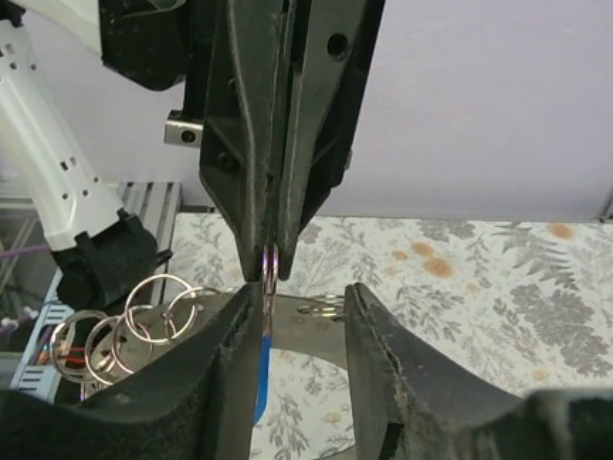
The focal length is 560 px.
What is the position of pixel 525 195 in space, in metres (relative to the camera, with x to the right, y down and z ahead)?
(0.362, -0.058, 0.915)

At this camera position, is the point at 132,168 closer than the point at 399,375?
No

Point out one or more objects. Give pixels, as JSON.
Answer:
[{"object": "silver keyring", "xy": [274, 260]}]

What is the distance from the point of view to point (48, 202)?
0.485 meters

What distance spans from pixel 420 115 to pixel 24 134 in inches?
21.32

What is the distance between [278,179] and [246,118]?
0.073ft

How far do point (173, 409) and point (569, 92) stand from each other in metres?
0.872

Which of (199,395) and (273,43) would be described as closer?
(199,395)

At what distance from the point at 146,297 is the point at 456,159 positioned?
0.510 m

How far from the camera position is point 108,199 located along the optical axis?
51.6 centimetres

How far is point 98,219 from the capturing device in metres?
0.505

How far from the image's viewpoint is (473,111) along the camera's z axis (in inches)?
32.10

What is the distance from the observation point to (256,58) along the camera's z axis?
0.179 m

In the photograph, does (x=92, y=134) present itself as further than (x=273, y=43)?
Yes

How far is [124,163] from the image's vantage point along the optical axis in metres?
0.829

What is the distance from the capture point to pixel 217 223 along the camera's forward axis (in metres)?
0.783

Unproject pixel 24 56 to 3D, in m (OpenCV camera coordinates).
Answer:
(-0.239, -0.147, 0.466)

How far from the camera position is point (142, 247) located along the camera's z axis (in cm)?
53.8
